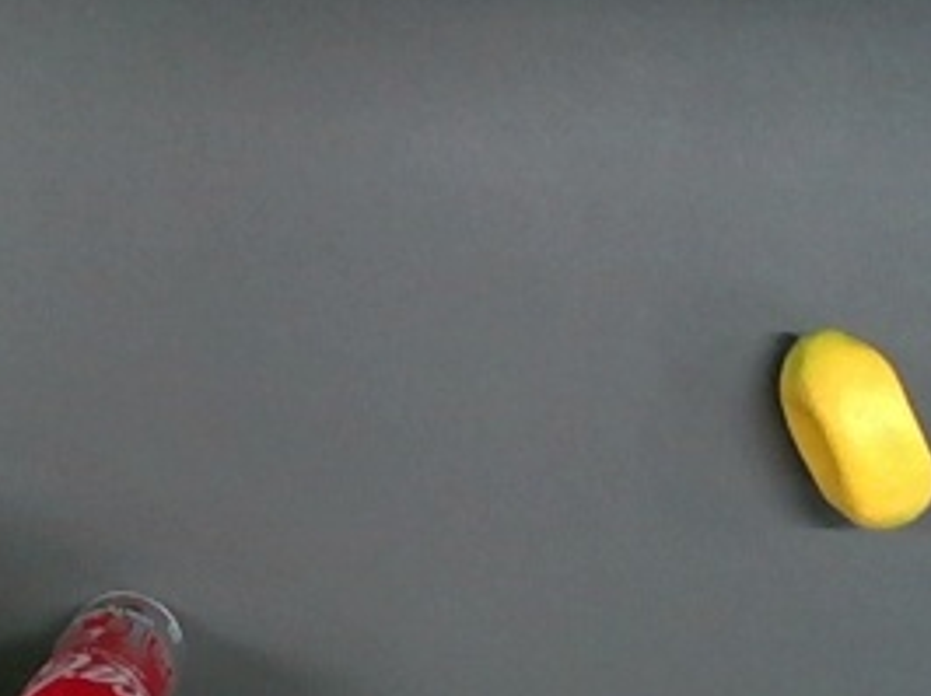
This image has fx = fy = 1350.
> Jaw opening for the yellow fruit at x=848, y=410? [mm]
Roughly 49 mm
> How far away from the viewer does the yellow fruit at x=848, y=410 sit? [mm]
Roughly 540 mm
